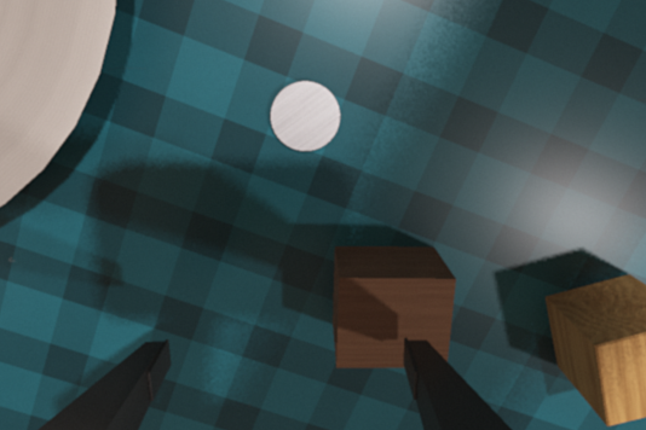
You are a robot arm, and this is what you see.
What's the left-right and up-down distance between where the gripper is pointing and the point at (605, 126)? Translate 9.6 cm right and 5.8 cm up.
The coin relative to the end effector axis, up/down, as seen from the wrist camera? 6.1 cm up relative to the gripper axis.
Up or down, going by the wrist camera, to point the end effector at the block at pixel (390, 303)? In the picture, up.
